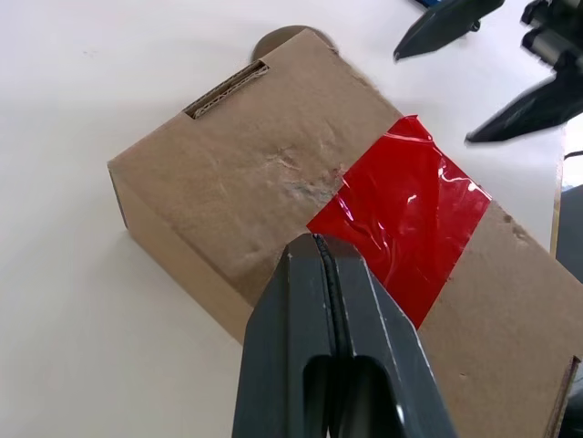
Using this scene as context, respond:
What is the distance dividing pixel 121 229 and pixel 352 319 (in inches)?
4.51

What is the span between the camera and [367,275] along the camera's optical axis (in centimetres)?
7.1

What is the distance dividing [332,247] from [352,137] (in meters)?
0.06

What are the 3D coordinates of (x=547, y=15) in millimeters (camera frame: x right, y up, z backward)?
(126, 100, -174)

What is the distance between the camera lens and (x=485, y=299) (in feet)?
0.38

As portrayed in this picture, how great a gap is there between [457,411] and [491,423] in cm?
1.2

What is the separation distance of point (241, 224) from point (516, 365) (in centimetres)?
9.5

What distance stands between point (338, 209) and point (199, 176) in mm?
44

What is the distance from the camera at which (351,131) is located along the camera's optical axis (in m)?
0.13

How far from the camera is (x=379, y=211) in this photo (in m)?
0.12

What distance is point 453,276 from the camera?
4.52 inches

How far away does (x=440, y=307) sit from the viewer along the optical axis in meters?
0.11

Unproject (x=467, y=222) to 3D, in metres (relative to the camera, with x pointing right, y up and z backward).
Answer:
(0.061, -0.001, -0.124)

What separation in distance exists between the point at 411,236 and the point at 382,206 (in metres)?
0.01

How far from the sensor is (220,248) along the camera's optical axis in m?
0.10

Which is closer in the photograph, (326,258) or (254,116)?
(326,258)

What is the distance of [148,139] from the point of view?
0.351 feet

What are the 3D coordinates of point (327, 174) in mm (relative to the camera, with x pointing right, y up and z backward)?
(12, 15, -118)

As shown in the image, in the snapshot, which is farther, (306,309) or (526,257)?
(526,257)

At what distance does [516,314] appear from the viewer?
0.12m

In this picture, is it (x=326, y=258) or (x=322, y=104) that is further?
(x=322, y=104)
